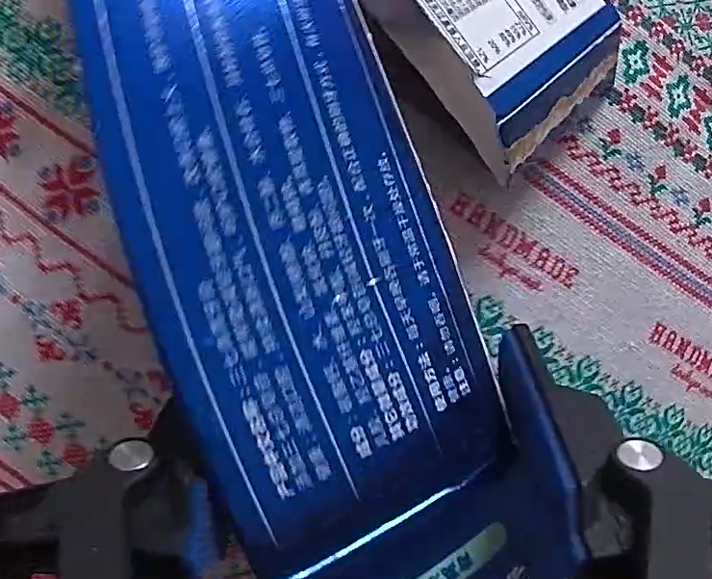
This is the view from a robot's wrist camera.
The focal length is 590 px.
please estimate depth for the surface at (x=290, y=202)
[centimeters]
8.9
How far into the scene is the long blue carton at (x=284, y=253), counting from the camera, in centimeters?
8.8
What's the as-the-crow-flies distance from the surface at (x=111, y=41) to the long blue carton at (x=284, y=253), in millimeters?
41
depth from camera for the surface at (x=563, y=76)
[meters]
0.121
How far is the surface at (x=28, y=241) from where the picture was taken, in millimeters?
132
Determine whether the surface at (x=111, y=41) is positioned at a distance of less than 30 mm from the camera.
no
